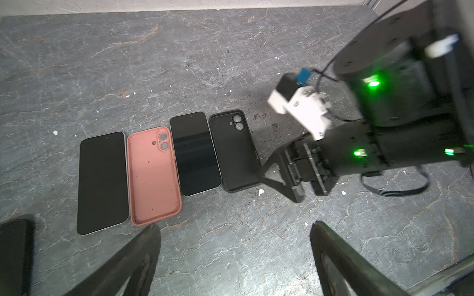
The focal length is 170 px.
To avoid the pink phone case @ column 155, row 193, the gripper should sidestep right.
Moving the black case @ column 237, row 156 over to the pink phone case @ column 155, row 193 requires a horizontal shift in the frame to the left.
